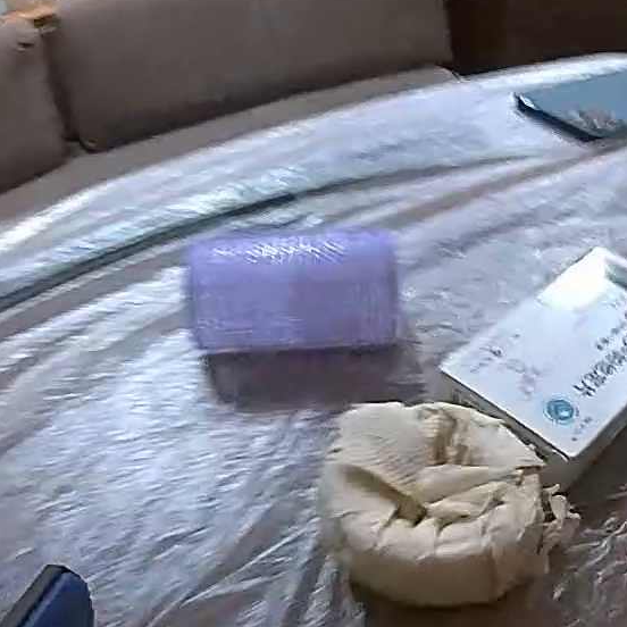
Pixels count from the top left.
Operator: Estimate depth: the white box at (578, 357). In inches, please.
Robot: 8.1
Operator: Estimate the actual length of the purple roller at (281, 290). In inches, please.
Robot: 2.6
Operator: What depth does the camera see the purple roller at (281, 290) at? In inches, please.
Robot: 8.5
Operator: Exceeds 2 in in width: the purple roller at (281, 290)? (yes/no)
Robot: no
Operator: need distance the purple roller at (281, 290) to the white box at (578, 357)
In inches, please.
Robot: 3.7
